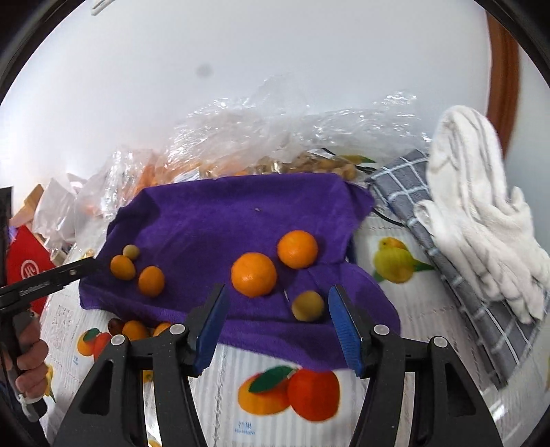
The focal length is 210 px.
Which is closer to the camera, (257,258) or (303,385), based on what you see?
(303,385)

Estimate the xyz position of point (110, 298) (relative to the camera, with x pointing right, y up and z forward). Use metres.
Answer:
(-0.185, -0.072, 0.172)

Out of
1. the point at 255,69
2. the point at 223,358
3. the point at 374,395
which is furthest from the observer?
the point at 255,69

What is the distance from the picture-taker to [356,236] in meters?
0.24

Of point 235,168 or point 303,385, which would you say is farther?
point 235,168

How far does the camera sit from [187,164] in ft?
1.06

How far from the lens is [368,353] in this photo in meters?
0.07

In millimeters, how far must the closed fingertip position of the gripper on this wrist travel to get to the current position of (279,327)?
35

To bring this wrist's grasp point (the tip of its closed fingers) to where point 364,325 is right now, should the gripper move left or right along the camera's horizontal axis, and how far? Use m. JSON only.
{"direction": "right", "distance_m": 0.034}

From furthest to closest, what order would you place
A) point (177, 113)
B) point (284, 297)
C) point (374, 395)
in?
point (177, 113) → point (284, 297) → point (374, 395)

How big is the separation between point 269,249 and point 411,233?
17.8cm

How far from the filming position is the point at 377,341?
67mm

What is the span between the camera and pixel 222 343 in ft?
0.56

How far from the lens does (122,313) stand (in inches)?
6.87

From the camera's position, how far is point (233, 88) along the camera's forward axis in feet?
0.98

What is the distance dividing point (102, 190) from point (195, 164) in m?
0.22

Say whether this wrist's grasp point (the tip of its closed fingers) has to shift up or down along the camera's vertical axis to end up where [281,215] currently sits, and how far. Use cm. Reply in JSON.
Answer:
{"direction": "up", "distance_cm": 5.9}

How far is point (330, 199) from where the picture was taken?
25.6 cm

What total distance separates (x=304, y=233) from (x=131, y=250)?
229 mm

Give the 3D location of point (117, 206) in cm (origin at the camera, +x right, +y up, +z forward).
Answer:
(-30.2, 5.1, 31.4)

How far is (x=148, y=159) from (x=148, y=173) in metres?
0.03

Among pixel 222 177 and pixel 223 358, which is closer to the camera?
pixel 223 358

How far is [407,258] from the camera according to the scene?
8.16 inches

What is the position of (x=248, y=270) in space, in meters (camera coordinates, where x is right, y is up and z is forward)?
(-0.026, -0.032, 0.182)

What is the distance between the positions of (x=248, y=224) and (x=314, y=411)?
22.1 cm

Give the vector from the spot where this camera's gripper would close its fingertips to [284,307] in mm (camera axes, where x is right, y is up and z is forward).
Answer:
(4, -31, 58)

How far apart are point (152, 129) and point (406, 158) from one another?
475 mm
